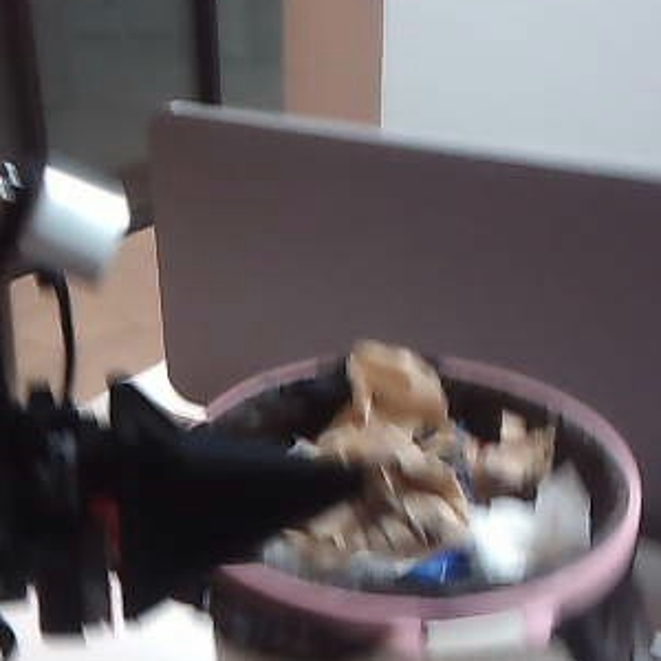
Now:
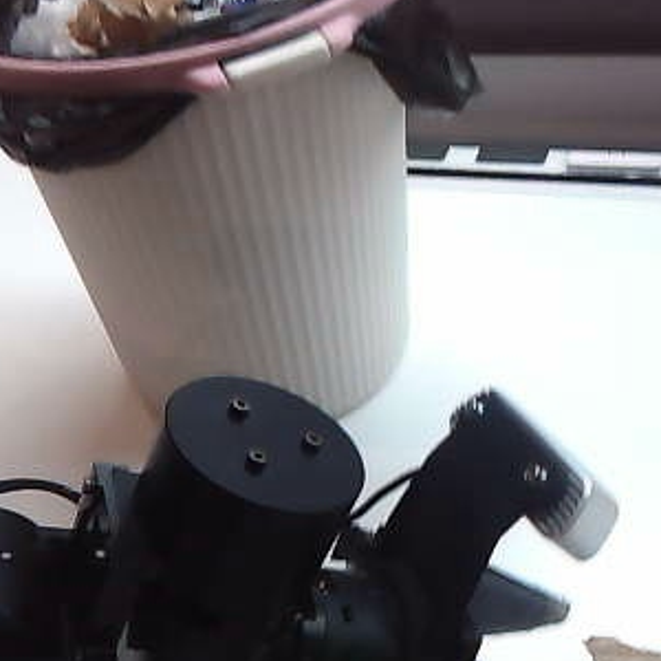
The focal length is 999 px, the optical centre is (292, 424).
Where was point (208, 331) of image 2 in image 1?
out of view
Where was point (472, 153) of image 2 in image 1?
hidden
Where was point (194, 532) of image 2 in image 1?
moved
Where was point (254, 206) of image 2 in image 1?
out of view
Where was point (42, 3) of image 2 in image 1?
hidden
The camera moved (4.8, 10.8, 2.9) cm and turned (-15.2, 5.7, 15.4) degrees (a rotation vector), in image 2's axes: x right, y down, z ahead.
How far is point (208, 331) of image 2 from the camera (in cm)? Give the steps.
Same point in image 1: out of view, so can't triangulate
Depth ~ 54.1 cm
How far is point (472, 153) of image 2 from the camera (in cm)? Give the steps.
Same point in image 1: hidden, so can't triangulate
Depth ~ 80.9 cm
